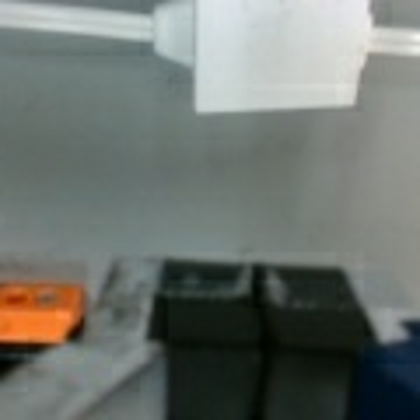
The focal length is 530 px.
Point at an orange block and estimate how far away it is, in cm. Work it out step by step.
Position in the image: (47, 313)
Endpoints: (42, 281), (42, 344)
Apparent size = 344 − 281 = 63 px
True size ≈ 2.2 cm
Depth = focal length × true size ÷ apparent size = 530 × 2.2 ÷ 63 = 18.5 cm
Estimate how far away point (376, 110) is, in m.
0.169
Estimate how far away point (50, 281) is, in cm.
19.3
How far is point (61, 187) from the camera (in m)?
0.176
